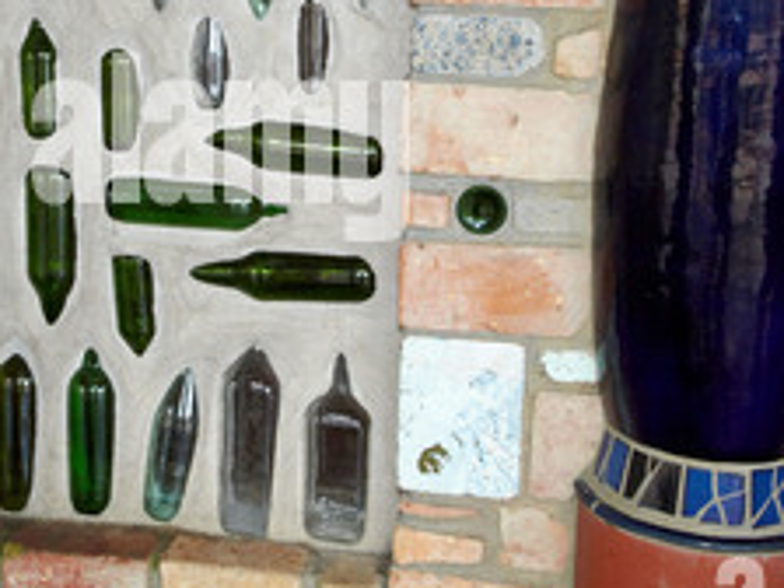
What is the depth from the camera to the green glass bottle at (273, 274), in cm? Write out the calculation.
Opposite edges: (192, 275), (376, 278)
Actual span across the view ≈ 23.3 cm
Span in the image = √((376 − 192)² + (278 − 275)²) = 184 px
Focal length ≈ 1560 px
Depth = focal length × actual span / span in the image = 1560 × 23.3 / 184 = 197.5 cm
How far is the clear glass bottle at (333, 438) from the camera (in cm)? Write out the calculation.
Opposite edges: (341, 355), (336, 543)
Actual span across the view ≈ 24.4 cm
Span in the image = √((341 − 336)² + (543 − 355)²) = 188 px
Depth = focal length × actual span / span in the image = 1560 × 24.4 / 188 = 202.5 cm
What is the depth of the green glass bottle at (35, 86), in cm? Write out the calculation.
Opposite edges: (37, 22), (37, 138)
Actual span across the view ≈ 14.9 cm
Span in the image = 138 − 22 = 116 px
Depth = focal length × actual span / span in the image = 1560 × 14.9 / 116 = 200.4 cm
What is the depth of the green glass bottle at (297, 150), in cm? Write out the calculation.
Opposite edges: (212, 138), (383, 158)
Actual span across the view ≈ 21.5 cm
Span in the image = √((383 − 212)² + (158 − 138)²) = 172 px
Depth = focal length × actual span / span in the image = 1560 × 21.5 / 172 = 195.0 cm
